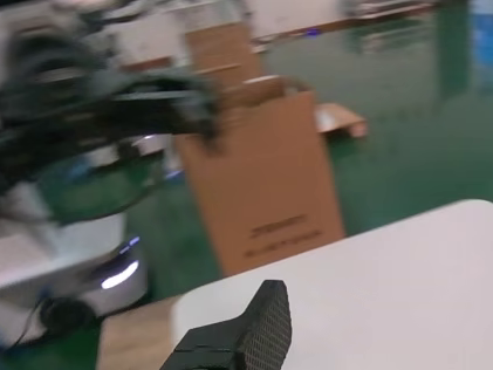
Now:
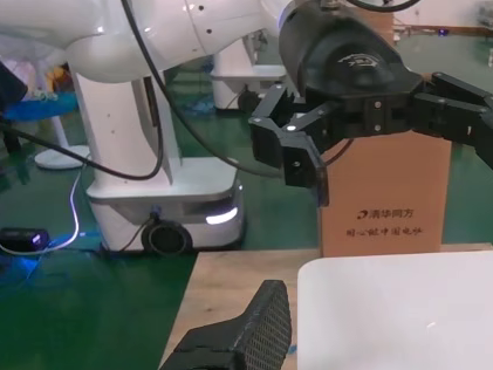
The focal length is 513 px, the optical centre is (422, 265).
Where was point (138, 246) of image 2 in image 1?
[36, 332]
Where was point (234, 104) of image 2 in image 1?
[113, 158]
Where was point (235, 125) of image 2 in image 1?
[121, 179]
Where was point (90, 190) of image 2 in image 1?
out of view
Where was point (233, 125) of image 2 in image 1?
[118, 179]
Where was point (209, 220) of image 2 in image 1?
[106, 284]
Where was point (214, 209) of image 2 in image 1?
[110, 269]
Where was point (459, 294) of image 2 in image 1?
[340, 285]
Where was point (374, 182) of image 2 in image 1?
[257, 197]
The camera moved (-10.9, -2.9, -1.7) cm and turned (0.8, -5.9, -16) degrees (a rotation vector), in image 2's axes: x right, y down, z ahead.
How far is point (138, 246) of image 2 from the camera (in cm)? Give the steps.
Same point in image 1: (36, 332)
Lens distortion: too large to triangulate
Estimated depth ≈ 210.2 cm
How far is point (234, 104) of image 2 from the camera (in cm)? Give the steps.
Same point in image 1: (113, 158)
Lens distortion: small
With the camera's turn undone = (113, 158) rotated by (-0.8, 5.9, 16) degrees = (219, 101)
Shift in x = 219 − 234 = -15 px
Pixels from centre = 219 − 422 = -203 px
Depth = (focal length × move right − pixels from centre × move ahead) / shift = (513 × (-10.9) − (-203) × (-1.7)) / (-15) = (-5591.7 − 345.1) / (-15) = -5936.8 / (-15) = 395.8 cm
